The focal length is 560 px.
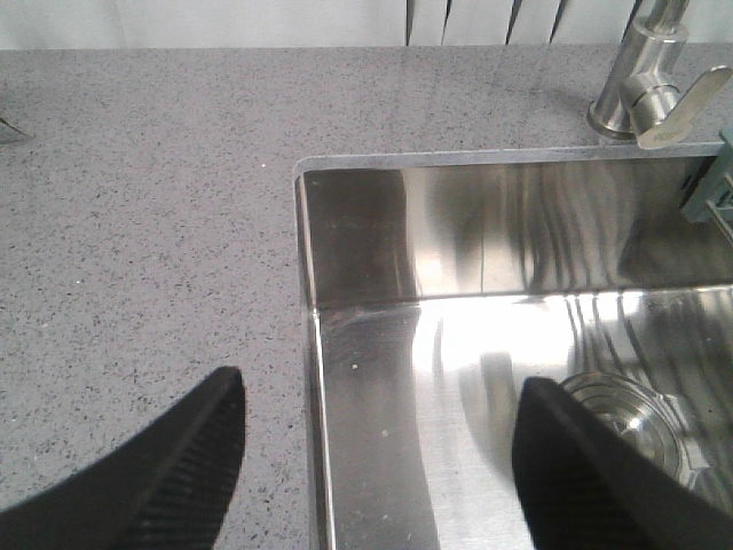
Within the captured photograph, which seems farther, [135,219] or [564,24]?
[564,24]

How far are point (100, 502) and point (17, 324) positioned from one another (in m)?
0.320

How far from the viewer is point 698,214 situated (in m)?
0.542

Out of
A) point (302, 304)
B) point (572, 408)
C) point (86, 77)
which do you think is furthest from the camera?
point (86, 77)

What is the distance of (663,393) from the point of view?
0.566 meters

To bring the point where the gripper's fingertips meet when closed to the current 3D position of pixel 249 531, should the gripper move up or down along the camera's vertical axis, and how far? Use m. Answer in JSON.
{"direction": "down", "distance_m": 0.106}

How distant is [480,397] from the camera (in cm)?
56.5

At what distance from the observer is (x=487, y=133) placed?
487mm

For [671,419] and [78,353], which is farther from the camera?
[671,419]

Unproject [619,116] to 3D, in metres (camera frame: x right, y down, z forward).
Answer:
(0.224, -0.110, 0.476)

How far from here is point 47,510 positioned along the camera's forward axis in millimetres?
65

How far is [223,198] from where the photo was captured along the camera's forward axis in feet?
1.367

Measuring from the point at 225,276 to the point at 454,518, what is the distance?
0.297 meters

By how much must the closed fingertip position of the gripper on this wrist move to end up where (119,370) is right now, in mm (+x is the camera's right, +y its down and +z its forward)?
(-131, 39, 202)

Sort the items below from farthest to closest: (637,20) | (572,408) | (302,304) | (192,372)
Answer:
(637,20)
(302,304)
(192,372)
(572,408)

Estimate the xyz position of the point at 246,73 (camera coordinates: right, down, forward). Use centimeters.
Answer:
(-9.6, -16.1, 52.5)

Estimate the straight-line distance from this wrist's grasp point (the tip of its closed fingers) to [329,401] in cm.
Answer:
43.0

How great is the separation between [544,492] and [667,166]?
0.475 m

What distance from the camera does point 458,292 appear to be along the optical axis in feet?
2.048

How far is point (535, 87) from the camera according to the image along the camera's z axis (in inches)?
21.05

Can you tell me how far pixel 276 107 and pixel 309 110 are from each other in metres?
0.029

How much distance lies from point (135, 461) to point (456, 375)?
52.7 centimetres

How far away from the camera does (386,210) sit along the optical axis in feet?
1.646

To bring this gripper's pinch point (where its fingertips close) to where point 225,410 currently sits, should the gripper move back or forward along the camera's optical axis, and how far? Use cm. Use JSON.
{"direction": "back", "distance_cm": 2.1}

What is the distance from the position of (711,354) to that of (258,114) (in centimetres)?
52.4

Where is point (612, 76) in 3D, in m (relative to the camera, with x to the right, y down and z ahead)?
(0.217, -0.143, 0.473)
